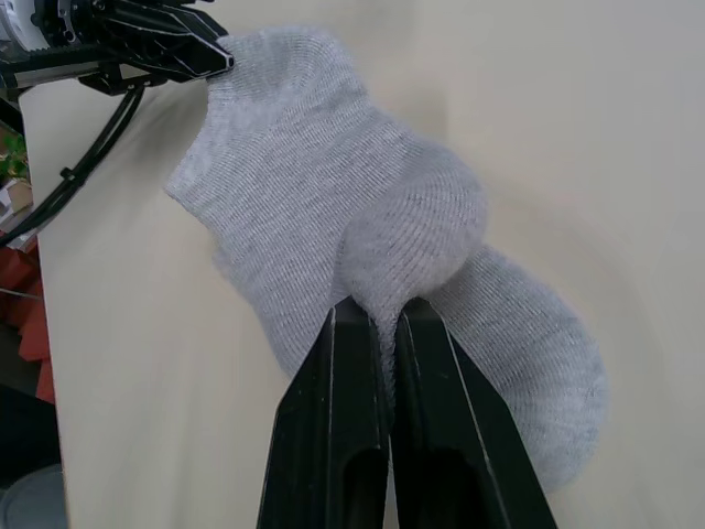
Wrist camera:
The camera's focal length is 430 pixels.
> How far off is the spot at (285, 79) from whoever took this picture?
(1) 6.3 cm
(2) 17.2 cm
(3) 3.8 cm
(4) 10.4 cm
(2) 17.2 cm
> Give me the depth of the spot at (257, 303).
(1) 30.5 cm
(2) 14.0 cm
(2) 14.0 cm
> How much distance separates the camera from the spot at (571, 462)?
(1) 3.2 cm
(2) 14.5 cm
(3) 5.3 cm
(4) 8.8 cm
(4) 8.8 cm
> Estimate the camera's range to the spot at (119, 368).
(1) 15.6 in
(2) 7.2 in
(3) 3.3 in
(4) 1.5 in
(2) 7.2 in
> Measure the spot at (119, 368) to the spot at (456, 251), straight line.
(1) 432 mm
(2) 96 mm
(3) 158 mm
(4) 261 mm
(3) 158 mm
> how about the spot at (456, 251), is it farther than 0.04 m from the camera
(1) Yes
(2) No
(1) Yes
